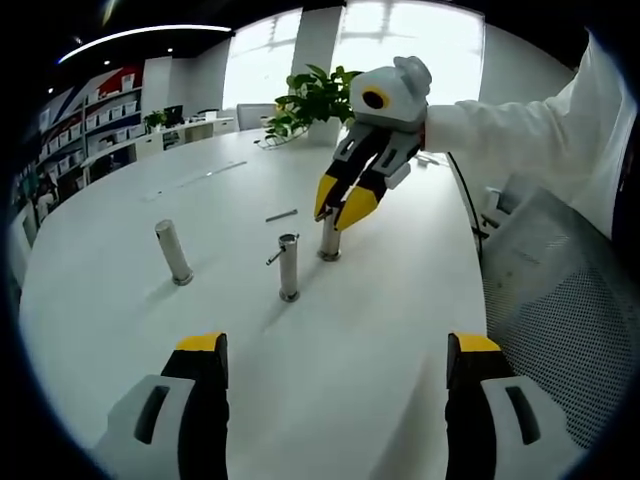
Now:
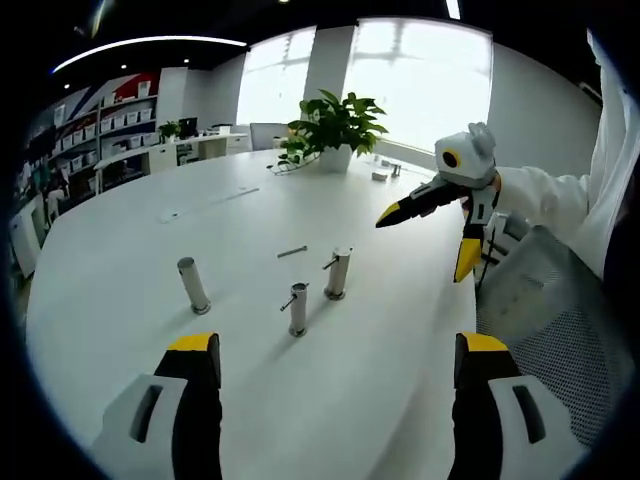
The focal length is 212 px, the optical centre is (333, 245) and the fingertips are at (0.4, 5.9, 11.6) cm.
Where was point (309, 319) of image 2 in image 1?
[301, 282]
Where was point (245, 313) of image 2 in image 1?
[231, 280]
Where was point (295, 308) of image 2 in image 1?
[285, 269]
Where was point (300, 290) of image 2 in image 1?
[289, 242]
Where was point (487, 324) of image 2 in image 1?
[493, 288]
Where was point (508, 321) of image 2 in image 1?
[515, 283]
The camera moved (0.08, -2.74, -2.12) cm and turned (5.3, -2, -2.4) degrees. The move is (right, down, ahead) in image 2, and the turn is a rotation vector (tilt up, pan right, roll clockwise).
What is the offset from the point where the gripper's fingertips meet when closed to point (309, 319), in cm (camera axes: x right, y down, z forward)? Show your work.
In image 1: (301, 282)
Lens distortion: too large to triangulate
Depth ≈ 22.3 cm
Right of the camera ≈ -2.6 cm
Down from the camera ≈ 8.2 cm
From the fingertips = (right, down, depth) − fingertips = (-2.6, 8.2, 22.3) − (0.4, 5.9, 11.6) = (-3.0, 2.3, 10.7) cm
If I closed now, would that point be between the fingertips? no
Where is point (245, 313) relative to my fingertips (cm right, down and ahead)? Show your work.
In image 1: (231, 280)
Lens distortion: too large to triangulate
Depth ≈ 21.2 cm
Right of the camera ≈ -9.7 cm
Down from the camera ≈ 7.6 cm
From the fingertips = (right, down, depth) − fingertips = (-9.7, 7.6, 21.2) − (0.4, 5.9, 11.6) = (-10.1, 1.7, 9.6) cm
If I closed now, would that point be between the fingertips? no
